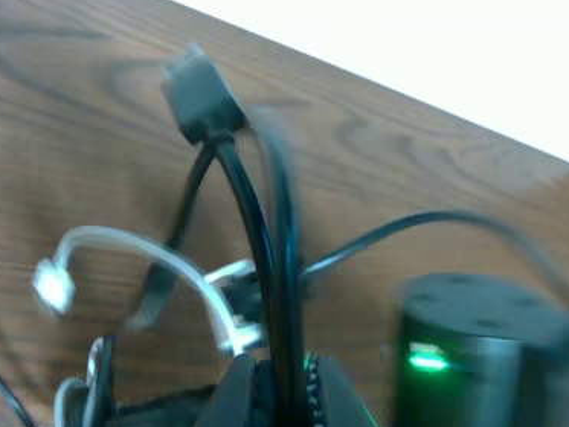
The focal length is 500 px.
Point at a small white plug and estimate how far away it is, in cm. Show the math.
Pixel: (54, 284)
Endpoints: (34, 276), (72, 297)
Apparent span = sqrt((72 - 34)^2 + (297 - 276)^2) = 43 px
True span ≈ 2.6 cm
Depth = focal length * true span / apparent span = 500 * 2.6 / 43 = 30.2 cm
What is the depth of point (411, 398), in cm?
17.3
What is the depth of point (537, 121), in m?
0.706
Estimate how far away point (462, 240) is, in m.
0.583
